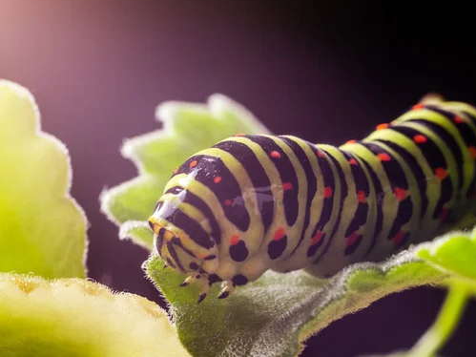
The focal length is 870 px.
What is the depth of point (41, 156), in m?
0.048
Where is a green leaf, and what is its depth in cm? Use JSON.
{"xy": [173, 154], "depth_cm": 6.1}
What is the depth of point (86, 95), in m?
0.073
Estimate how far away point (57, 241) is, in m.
0.049
